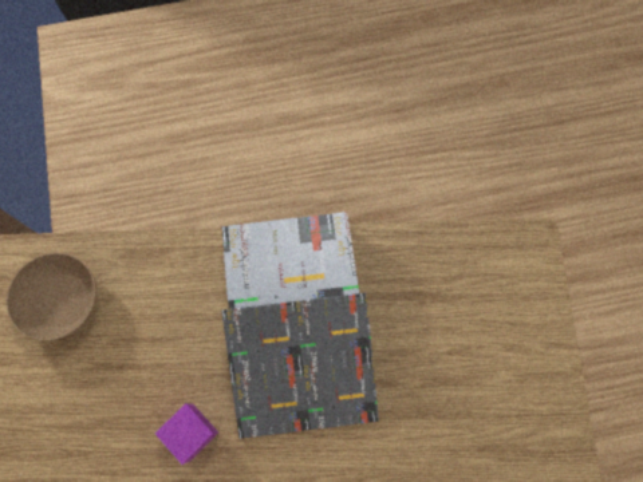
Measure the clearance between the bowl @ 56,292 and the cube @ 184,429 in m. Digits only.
0.121
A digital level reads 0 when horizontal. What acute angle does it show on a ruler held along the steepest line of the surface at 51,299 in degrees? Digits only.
0
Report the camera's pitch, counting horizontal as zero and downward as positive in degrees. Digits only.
73
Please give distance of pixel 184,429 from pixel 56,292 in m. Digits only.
0.190
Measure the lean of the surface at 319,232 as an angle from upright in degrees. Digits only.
90
